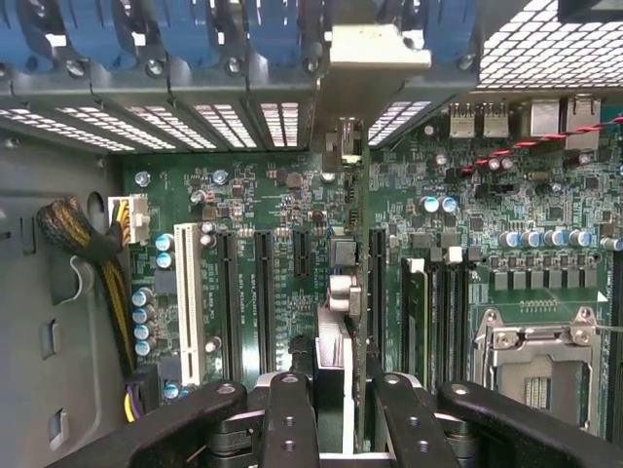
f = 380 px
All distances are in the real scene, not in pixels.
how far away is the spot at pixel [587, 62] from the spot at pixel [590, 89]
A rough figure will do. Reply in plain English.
Measured in 3D, the distance from the spot at pixel [590, 89] to the spot at pixel [587, 62] is 4 cm.
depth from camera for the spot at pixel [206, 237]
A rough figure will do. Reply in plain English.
The scene depth at the spot at pixel [206, 237] is 20 cm.
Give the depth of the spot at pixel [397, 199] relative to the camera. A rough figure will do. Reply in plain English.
The spot at pixel [397, 199] appears at a camera distance of 21 cm.
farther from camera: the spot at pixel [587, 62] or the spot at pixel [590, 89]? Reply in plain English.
Out of the spot at pixel [587, 62] and the spot at pixel [590, 89], the one further from the camera is the spot at pixel [590, 89].
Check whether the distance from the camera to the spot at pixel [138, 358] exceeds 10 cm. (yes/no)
yes
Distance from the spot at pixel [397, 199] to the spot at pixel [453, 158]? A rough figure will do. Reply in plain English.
In the real scene, the spot at pixel [453, 158] and the spot at pixel [397, 199] are separated by 4 cm, point to point.
